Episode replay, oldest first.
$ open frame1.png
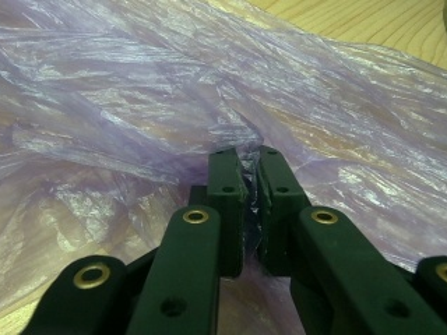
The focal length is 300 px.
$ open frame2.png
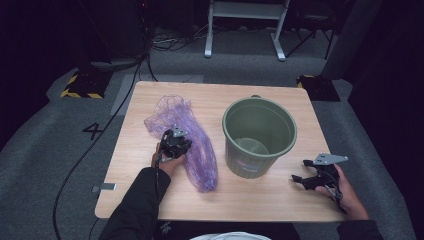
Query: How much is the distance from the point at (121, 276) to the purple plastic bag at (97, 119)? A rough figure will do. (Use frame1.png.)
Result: approximately 0.07 m
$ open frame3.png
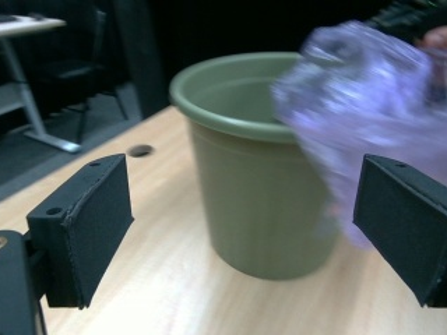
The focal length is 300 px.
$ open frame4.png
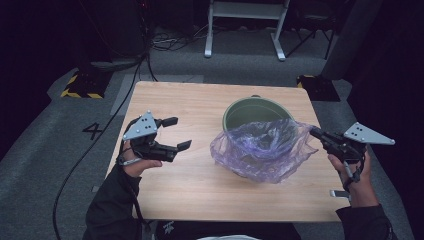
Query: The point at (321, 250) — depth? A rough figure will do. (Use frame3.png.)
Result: approximately 0.32 m
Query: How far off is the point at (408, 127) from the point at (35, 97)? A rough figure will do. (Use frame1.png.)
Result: approximately 0.14 m
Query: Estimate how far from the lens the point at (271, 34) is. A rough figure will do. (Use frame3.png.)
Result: approximately 1.14 m
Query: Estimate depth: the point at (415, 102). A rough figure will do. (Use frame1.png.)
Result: approximately 0.13 m
